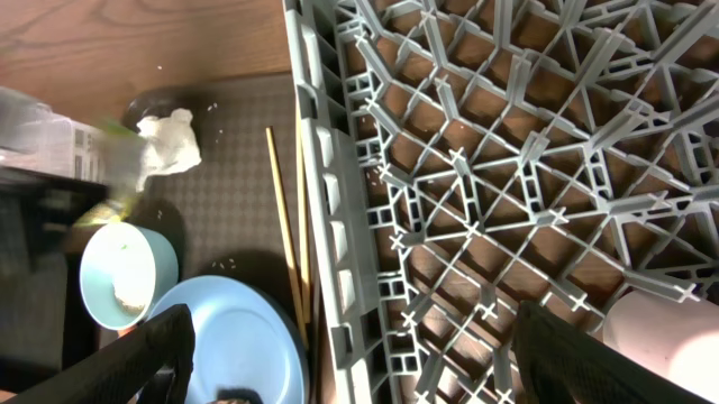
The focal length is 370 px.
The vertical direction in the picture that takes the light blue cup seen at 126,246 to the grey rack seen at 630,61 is up.
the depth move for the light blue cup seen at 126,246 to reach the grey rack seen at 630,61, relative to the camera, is closer
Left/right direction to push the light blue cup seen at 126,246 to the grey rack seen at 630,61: right.
